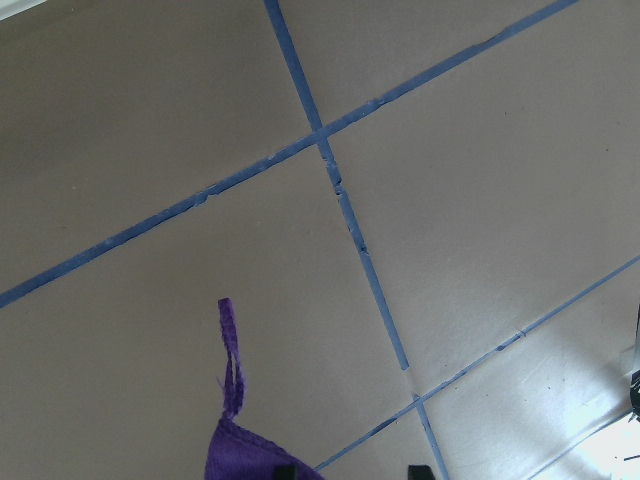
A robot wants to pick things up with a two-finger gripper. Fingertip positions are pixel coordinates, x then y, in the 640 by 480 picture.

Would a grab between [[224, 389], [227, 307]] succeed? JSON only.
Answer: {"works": true}

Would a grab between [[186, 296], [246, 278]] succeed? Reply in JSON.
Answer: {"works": false, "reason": "misses"}

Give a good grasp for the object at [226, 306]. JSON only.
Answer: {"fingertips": [[218, 365], [243, 356]]}

